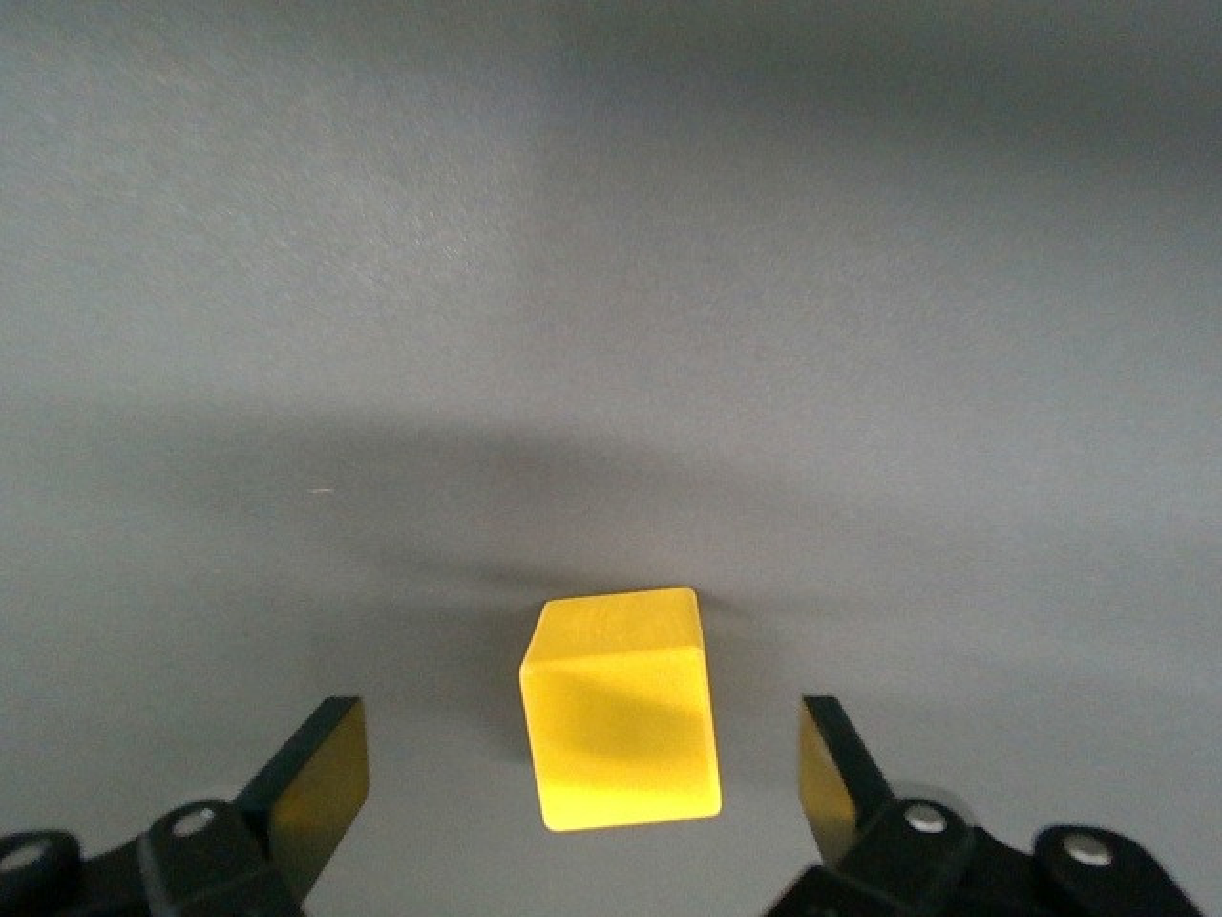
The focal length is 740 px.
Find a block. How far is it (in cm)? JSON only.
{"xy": [621, 709], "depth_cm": 19.5}
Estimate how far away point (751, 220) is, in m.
0.22
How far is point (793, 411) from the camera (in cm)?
23.1
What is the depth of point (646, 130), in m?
0.22
